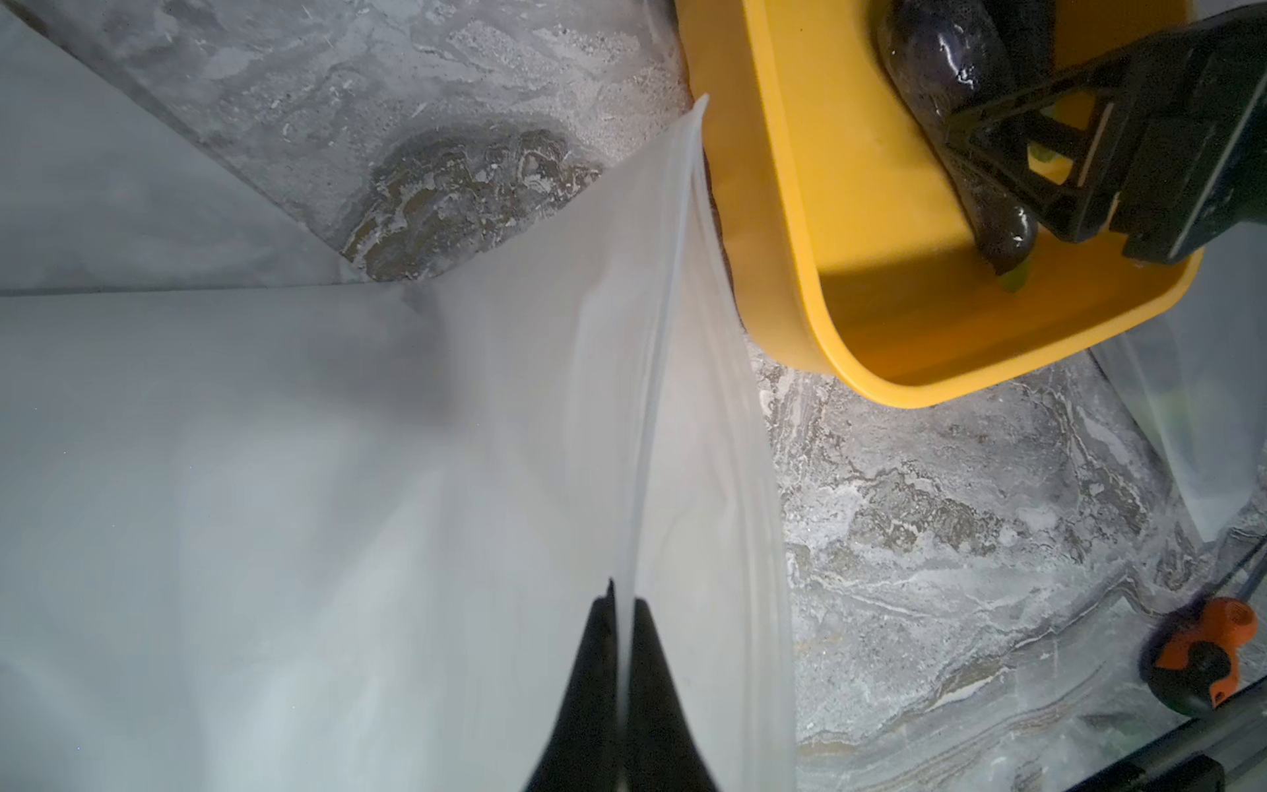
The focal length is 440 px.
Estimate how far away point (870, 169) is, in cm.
23.9
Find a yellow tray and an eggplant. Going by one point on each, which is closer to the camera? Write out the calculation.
Yellow tray: at (868, 295), depth ≈ 24.1 cm
Eggplant: at (943, 53), depth ≈ 21.6 cm
Compare the depths: 21.6 < 24.1
Closer to the camera: eggplant
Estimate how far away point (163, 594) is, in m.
0.15
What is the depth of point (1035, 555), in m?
0.29
